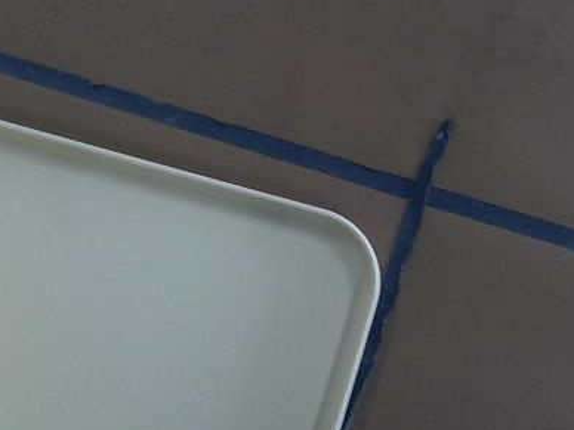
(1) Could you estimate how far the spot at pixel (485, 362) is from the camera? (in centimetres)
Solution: Its depth is about 31.7 centimetres.
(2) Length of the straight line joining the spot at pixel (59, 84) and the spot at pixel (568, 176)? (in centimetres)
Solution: Estimated: 25.0 centimetres.
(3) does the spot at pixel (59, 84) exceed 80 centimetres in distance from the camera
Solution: No
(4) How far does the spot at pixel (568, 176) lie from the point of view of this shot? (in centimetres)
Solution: Approximately 32.2 centimetres.
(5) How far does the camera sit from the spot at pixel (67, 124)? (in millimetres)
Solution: Depth: 341 millimetres.
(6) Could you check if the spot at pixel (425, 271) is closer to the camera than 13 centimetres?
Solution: No
